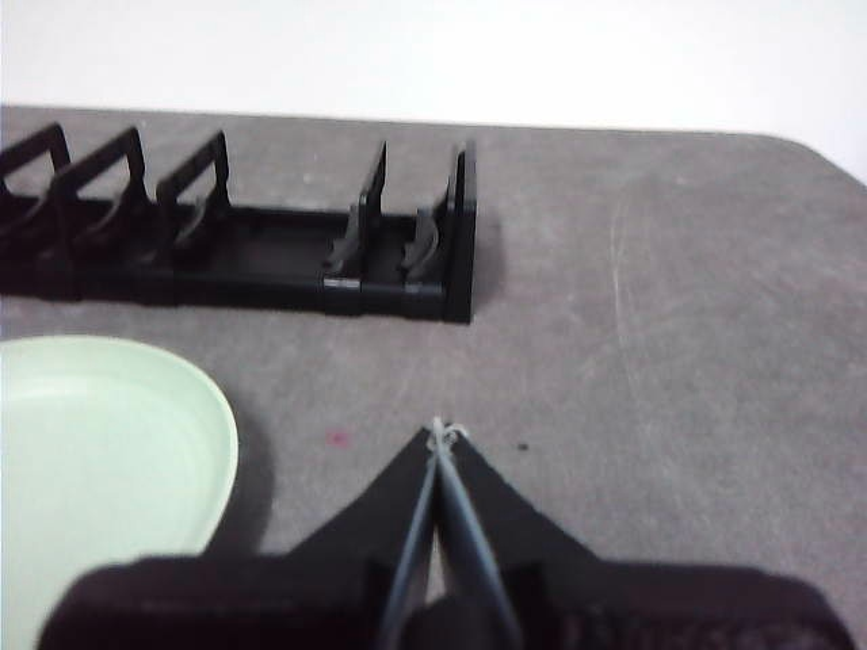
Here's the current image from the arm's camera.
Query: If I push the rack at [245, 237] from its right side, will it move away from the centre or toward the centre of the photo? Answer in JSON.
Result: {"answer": "away from the centre"}
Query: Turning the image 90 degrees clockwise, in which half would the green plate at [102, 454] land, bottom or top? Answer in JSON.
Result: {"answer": "top"}
